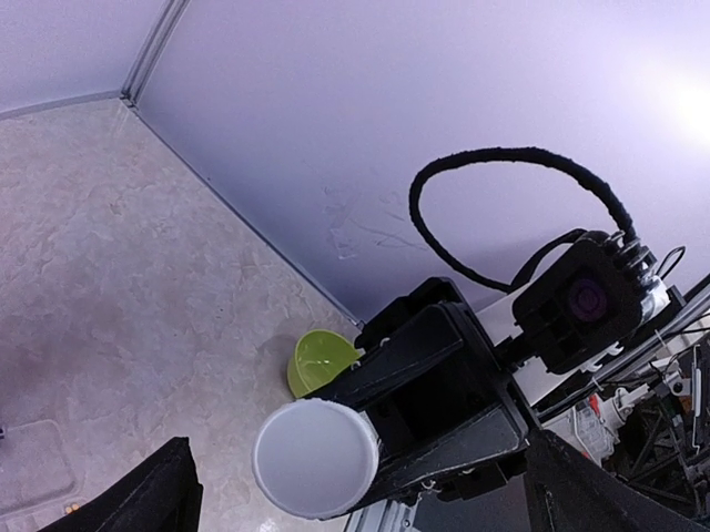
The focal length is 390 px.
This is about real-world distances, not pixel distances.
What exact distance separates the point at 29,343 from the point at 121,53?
1.791 ft

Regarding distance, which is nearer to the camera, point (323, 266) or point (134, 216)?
point (134, 216)

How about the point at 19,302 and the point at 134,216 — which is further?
the point at 134,216

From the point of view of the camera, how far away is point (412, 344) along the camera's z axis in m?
0.143

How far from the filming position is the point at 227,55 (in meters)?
0.588

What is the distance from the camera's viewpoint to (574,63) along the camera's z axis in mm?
441

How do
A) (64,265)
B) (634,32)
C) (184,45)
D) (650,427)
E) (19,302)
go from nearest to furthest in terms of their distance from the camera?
(19,302) → (64,265) → (634,32) → (184,45) → (650,427)

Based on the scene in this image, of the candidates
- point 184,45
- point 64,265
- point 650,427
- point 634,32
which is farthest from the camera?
point 650,427

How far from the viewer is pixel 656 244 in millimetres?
500

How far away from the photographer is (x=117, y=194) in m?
0.461

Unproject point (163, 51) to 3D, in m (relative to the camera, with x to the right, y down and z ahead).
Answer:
(-0.371, -0.414, 0.614)

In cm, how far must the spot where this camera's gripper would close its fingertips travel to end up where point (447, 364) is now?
7.6

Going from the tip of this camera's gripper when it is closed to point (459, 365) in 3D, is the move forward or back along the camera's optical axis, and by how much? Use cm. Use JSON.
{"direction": "forward", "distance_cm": 6.1}

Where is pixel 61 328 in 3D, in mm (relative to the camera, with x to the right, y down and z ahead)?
(-292, 61, 309)

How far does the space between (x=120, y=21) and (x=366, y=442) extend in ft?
2.377

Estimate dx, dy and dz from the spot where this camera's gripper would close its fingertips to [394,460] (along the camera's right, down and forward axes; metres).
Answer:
(0.011, 0.013, 0.024)

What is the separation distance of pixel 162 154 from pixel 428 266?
1.575ft

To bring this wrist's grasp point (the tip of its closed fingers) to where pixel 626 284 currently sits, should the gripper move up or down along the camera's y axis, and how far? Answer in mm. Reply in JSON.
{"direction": "up", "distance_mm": 45}

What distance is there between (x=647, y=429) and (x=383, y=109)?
4.066 metres

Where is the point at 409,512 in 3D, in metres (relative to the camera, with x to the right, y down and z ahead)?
(0.069, 0.318, 0.435)

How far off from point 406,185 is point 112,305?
44.3 centimetres

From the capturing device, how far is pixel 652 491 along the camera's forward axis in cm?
233.4

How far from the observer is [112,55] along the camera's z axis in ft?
1.748

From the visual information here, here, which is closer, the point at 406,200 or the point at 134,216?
the point at 134,216

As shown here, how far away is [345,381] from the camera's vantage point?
125 millimetres

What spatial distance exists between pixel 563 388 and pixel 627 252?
0.668 m

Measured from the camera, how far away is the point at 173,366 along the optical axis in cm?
37.6
